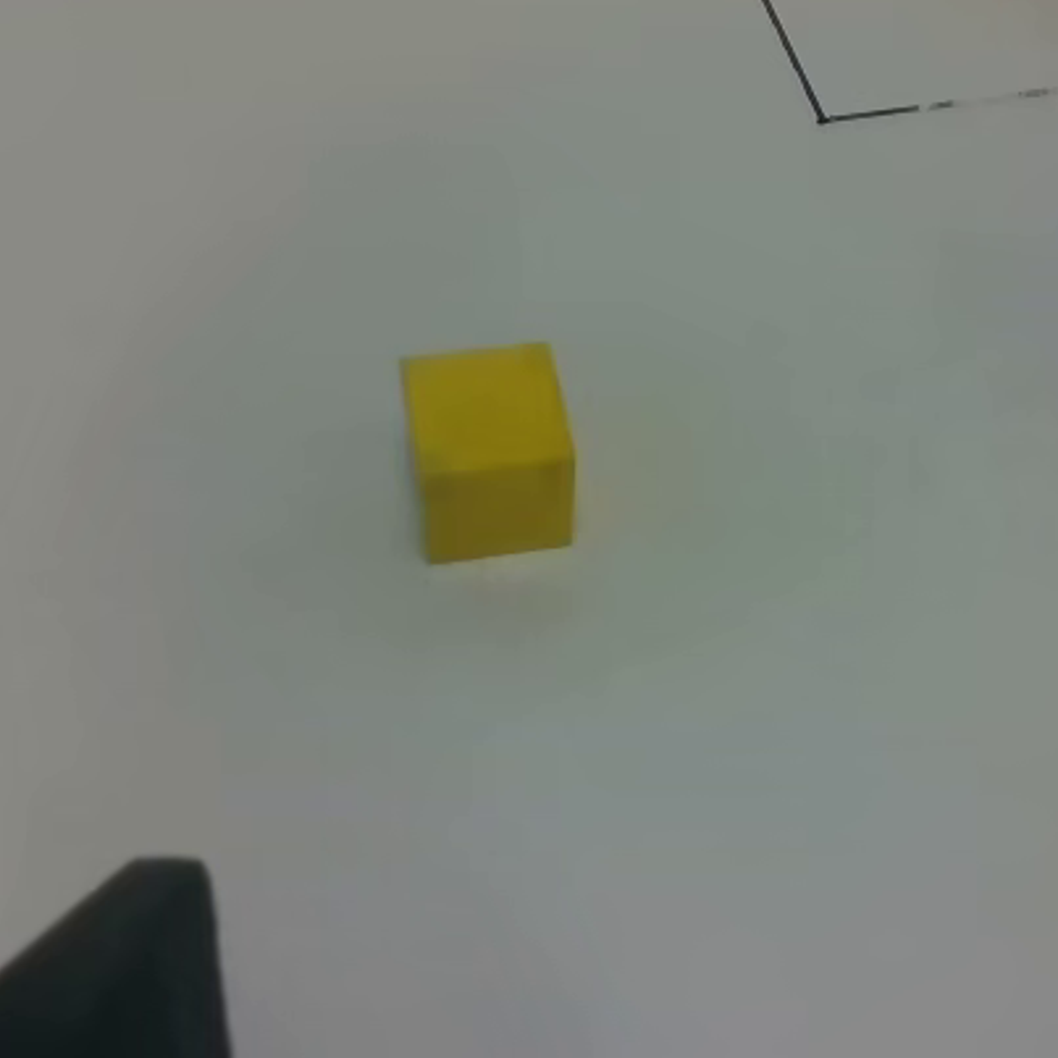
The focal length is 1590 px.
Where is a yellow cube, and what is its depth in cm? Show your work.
Pixel: (486, 408)
Edge pixels: (480, 349), (505, 552)
Apparent size = √((505 - 480)² + (552 - 349)²) = 205 px
Physical size ≈ 5.5 cm
Depth = focal length × physical size / apparent size = 1590 × 5.5 / 205 = 42.7 cm
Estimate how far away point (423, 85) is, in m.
0.552
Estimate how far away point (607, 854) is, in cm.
38.2
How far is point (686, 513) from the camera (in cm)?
44.4
